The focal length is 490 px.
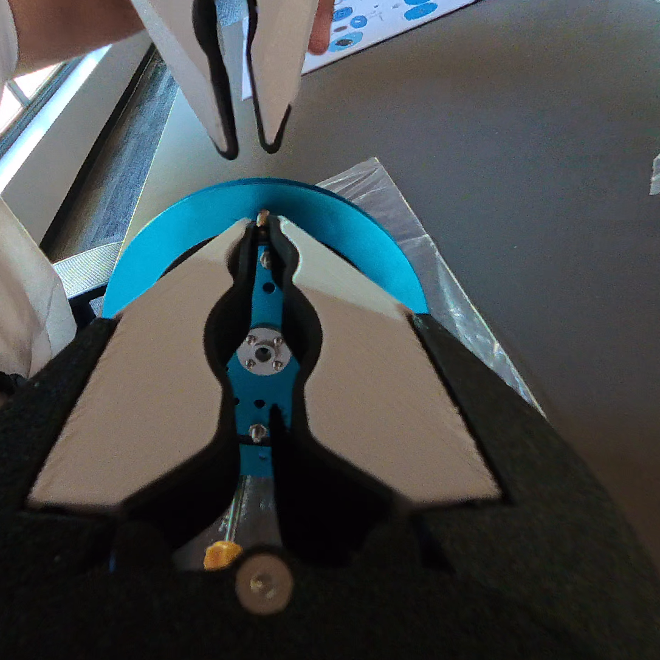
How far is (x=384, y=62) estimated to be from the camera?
442 millimetres

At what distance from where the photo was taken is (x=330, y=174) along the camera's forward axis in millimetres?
349

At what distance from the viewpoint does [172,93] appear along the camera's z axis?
2.968m

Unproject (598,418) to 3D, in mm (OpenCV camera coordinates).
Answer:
(94, 29, 194)

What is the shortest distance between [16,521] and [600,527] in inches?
2.85

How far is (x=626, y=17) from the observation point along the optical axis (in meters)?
0.356

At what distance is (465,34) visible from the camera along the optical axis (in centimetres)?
42.3

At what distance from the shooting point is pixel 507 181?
28.8 cm

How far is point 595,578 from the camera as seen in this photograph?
2.51 inches

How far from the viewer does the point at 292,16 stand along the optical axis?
134mm

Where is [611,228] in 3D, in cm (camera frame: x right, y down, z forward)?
(13.0, -5.1, 24.4)

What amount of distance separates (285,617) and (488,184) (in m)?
0.280

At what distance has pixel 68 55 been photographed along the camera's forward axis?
1.283ft

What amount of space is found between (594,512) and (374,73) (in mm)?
446

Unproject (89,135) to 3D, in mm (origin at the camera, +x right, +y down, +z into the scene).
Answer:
(-1418, -1153, 2598)
